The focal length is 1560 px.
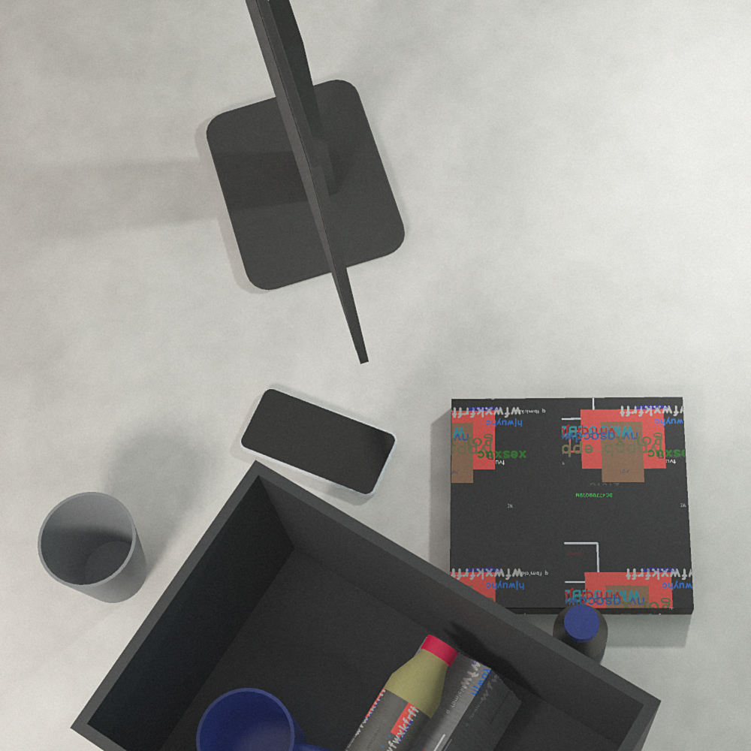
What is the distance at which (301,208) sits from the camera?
1.628 metres

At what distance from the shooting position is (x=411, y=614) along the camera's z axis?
1432 mm

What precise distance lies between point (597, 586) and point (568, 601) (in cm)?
3.0

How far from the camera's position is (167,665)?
1.331 m

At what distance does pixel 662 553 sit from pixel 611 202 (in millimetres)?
383

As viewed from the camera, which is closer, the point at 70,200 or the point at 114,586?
the point at 114,586

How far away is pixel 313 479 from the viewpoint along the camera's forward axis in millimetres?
1522

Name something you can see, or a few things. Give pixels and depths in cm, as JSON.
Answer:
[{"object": "bottle", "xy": [406, 701], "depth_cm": 129.7}, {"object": "cup", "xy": [93, 547], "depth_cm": 150.6}]

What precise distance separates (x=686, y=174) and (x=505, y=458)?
370 millimetres

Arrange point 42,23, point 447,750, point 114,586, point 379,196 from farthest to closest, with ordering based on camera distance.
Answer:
point 42,23 > point 379,196 > point 114,586 > point 447,750

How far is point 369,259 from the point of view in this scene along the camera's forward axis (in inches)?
63.13

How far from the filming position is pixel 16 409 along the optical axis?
1.580m

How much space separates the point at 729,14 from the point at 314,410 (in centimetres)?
62.8

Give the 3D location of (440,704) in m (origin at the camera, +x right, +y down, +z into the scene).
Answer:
(0.056, 0.281, 1.338)

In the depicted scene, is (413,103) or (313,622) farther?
(413,103)

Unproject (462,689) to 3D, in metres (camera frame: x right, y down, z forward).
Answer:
(0.075, 0.269, 1.336)

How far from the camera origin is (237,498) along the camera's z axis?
128.8cm

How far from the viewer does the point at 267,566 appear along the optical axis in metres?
1.445
